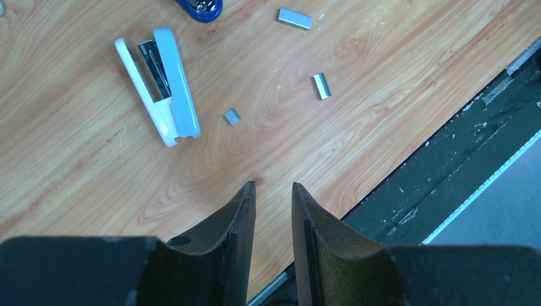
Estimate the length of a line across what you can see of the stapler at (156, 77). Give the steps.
Actual size ~ 9.0 cm
Edges: (145, 41), (176, 137)
Apparent size = sqrt((176 - 145)**2 + (137 - 41)**2) = 101 px
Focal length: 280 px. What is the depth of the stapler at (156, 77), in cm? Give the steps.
Distance from the camera = focal length * actual size / apparent size = 280 * 9.0 / 101 = 25.0 cm
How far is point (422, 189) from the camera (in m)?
0.38
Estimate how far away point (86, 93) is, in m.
0.26
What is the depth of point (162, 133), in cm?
25.8
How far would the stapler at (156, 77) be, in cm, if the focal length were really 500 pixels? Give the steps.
Distance from the camera = focal length * actual size / apparent size = 500 * 9.0 / 101 = 44.6 cm
